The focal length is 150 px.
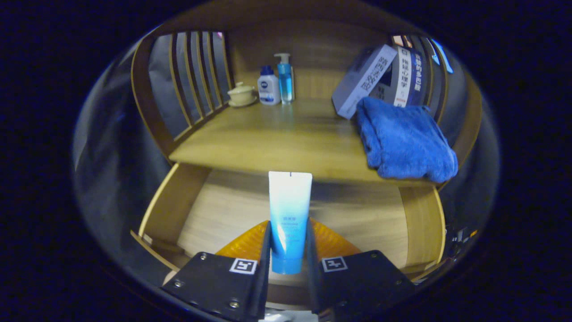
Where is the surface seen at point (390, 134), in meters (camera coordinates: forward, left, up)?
(0.157, -0.134, 0.050)

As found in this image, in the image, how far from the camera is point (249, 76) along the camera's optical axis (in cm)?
39.0

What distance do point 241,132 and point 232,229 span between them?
0.737ft

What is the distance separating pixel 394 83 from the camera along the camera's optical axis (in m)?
0.21

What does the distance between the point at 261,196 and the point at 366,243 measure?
243 mm

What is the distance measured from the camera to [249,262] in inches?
2.48

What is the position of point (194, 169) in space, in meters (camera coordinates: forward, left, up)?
(0.293, 0.227, -0.007)

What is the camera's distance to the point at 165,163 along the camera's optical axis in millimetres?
519

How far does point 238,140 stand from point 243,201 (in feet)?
0.49

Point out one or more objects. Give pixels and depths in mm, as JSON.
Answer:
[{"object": "table", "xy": [277, 138], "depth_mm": 255}, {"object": "small white bottle", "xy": [268, 87], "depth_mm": 339}, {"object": "leaning box", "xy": [364, 80], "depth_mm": 223}, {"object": "pump bottle", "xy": [284, 80], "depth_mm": 334}, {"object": "squeeze tube", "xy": [289, 214], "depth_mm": 125}, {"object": "folded blue towel", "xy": [402, 138], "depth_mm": 149}]

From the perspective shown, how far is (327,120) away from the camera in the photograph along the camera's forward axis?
306mm

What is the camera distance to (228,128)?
0.968ft

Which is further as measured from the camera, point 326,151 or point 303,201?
point 326,151

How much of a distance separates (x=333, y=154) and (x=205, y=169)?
311 millimetres

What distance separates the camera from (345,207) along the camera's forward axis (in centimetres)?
27.2

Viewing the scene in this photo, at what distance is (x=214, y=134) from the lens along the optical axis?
0.28 metres

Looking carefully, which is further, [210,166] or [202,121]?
[202,121]
